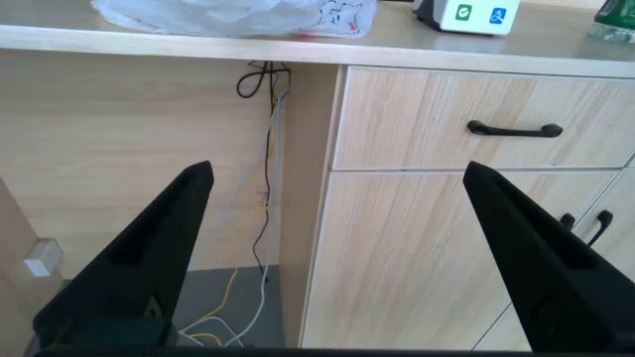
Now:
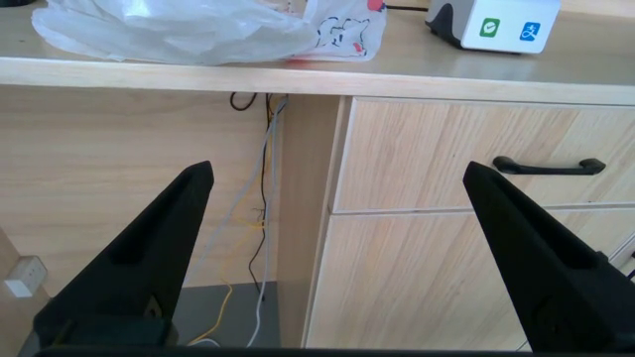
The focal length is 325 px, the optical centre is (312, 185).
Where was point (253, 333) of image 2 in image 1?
[257, 311]
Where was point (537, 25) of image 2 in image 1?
[503, 10]
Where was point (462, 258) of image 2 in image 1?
[446, 217]
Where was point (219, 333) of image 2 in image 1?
[225, 312]
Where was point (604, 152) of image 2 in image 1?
[562, 118]
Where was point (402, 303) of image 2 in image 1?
[394, 261]
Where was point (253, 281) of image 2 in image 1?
[257, 264]
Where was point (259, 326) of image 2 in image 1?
[262, 304]
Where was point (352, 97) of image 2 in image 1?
[348, 66]
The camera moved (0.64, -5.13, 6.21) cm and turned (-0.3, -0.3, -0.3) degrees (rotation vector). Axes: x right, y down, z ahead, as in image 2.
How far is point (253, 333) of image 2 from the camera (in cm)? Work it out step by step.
In image 1: (257, 311)
Lens distortion: small
Without the rotation = (257, 311) rotated by (0.3, 0.3, 0.3) degrees = (258, 309)
Disparity in y = 309 - 333 = -24 px
Pixels from centre = 309 - 185 = 124 px
Depth = (focal length × move down - pixels from centre × move ahead) / disparity = (325 × (-5.13) - 124 × 6.21) / (-24) = (-1667.25 - 770.04) / (-24) = -2437.29 / (-24) = 101.6 cm
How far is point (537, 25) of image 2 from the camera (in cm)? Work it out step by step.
In image 1: (503, 10)
Lens distortion: small
Without the rotation = (503, 10) rotated by (0.3, 0.3, 0.3) degrees = (507, 8)
Disparity in x = 507 - 537 = -30 px
Pixels from centre = 507 - 312 = 195 px
Depth = (focal length × move right - pixels from centre × move ahead) / disparity = (325 × 0.64 - 195 × 6.21) / (-30) = (208 - 1210.95) / (-30) = -1002.95 / (-30) = 33.4 cm
